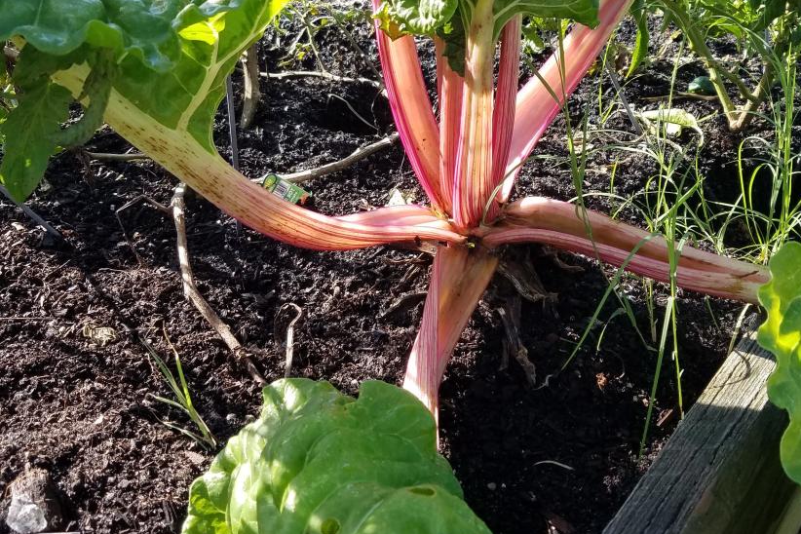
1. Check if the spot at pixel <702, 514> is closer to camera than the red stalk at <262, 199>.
Yep
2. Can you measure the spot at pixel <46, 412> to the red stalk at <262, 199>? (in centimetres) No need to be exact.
21 cm
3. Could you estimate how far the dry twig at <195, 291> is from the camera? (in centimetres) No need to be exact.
105 cm
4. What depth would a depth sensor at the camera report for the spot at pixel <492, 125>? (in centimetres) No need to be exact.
102 cm
